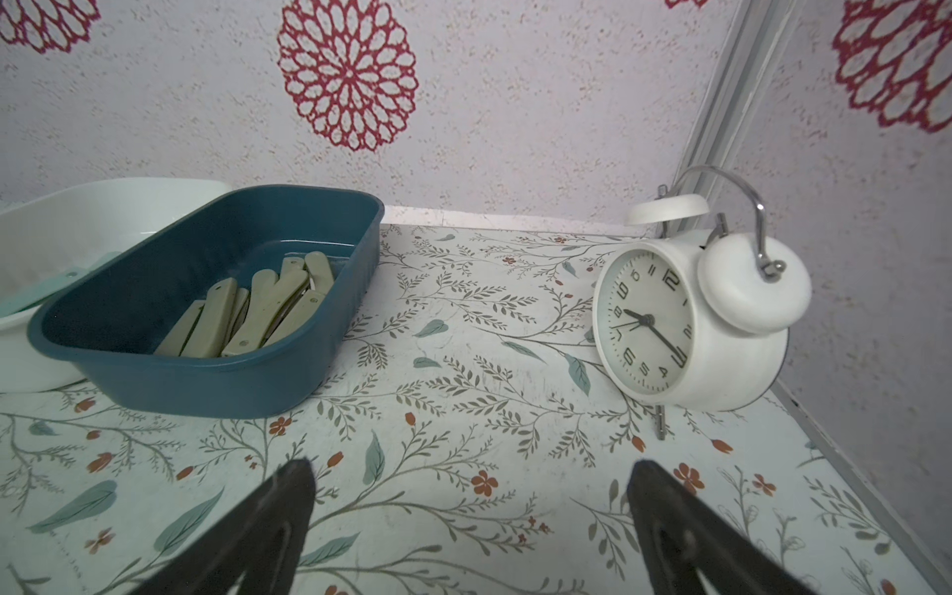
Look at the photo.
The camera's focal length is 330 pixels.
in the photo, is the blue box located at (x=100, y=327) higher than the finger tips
Yes.
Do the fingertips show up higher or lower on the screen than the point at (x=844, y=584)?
The fingertips are higher in the photo.
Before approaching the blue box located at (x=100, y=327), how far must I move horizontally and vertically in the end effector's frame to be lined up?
The alignment correction needed for the blue box located at (x=100, y=327) in the gripper's own frame is 25.0 cm to the left and 3.2 cm down.
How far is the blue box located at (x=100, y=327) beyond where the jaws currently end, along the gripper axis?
The approach depth from the fingertips to the blue box located at (x=100, y=327) is about 12.4 cm.
